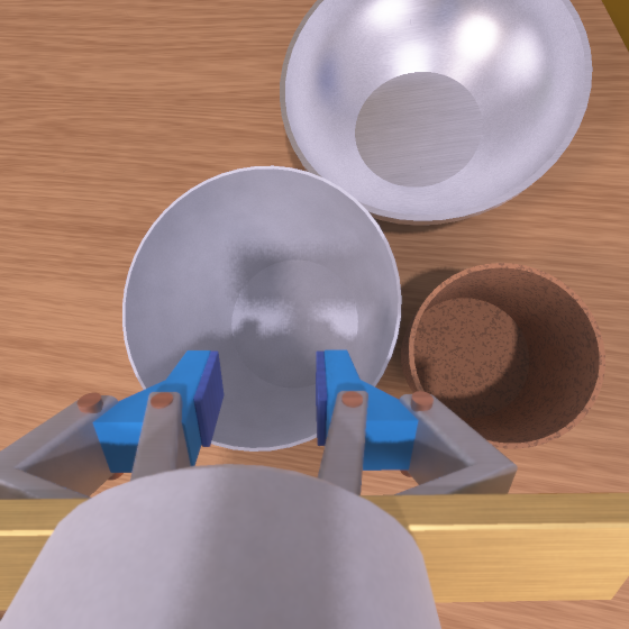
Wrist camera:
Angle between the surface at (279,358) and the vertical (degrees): 90
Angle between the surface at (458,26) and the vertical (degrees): 46
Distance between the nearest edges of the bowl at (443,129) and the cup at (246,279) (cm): 1
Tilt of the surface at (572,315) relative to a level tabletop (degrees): 90
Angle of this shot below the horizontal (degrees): 79
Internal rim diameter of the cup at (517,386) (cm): 6
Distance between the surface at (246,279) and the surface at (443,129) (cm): 13
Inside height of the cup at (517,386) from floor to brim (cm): 6
